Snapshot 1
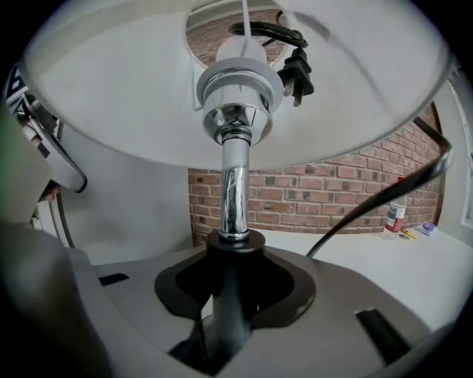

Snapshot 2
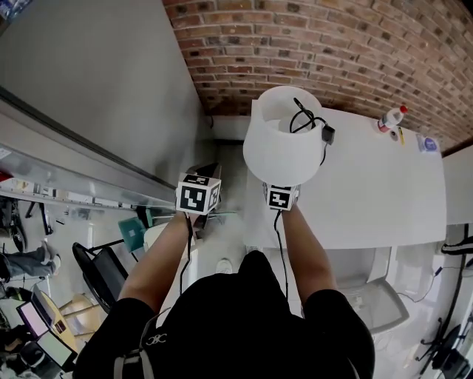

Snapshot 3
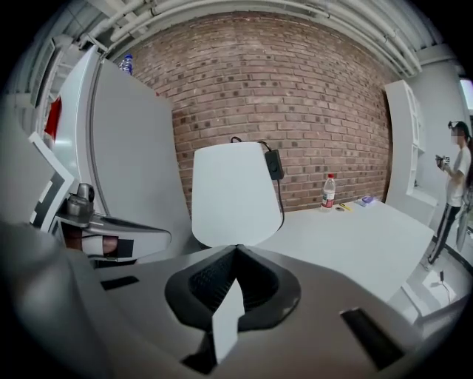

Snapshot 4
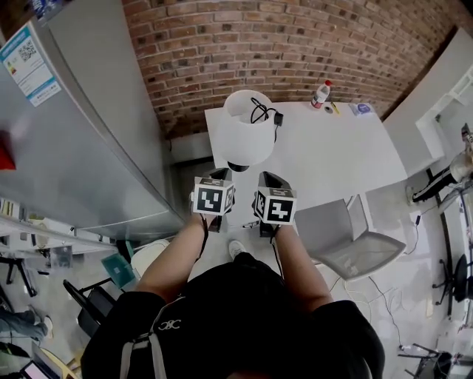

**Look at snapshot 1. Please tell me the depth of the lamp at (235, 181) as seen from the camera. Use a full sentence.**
The lamp at (235, 181) appears at a camera distance of 7.8 centimetres.

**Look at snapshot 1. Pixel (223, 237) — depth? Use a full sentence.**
Relative to the camera, pixel (223, 237) sits at a depth of 7.9 centimetres.

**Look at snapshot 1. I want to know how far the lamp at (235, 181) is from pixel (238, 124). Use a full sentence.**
The straight-line distance between the lamp at (235, 181) and pixel (238, 124) is 4.4 centimetres.

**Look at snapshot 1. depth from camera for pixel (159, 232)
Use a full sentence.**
The image puts pixel (159, 232) at a depth of 36.1 centimetres.

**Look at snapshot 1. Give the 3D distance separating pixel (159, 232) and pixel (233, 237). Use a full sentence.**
Pixel (233, 237) lies at a distance from pixel (159, 232) of about 42.9 centimetres.

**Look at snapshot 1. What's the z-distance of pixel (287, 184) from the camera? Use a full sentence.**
The camera is separated from pixel (287, 184) by 46.1 centimetres.

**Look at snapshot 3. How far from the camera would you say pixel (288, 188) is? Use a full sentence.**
Pixel (288, 188) lies at roughly 72.8 centimetres from the camera.

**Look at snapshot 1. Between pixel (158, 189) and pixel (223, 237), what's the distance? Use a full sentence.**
The real-world distance between pixel (158, 189) and pixel (223, 237) is approximately 39.5 centimetres.

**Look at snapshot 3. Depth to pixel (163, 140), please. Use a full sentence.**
In camera coordinates, pixel (163, 140) has a depth of 49.3 centimetres.

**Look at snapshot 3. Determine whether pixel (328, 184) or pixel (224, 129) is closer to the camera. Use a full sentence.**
Of pixel (328, 184) and pixel (224, 129), the camera is closer to pixel (328, 184).

